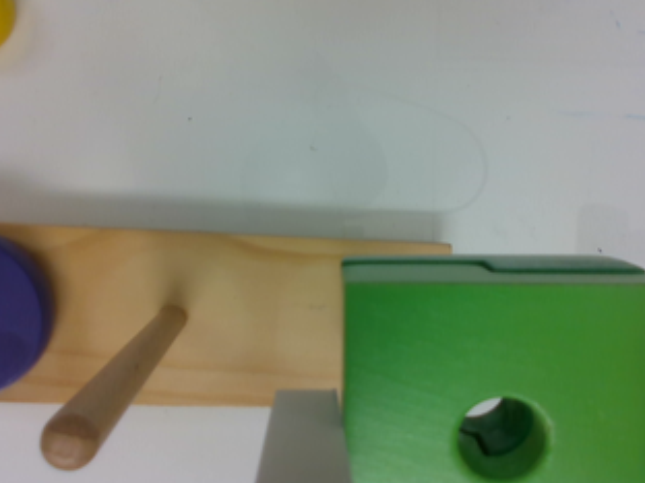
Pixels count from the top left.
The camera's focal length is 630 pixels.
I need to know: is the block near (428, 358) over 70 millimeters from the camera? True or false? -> true
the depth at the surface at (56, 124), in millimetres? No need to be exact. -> 326 millimeters
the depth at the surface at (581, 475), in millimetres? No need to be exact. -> 111 millimeters
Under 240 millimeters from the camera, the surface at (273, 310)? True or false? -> false
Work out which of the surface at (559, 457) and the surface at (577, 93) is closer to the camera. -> the surface at (559, 457)
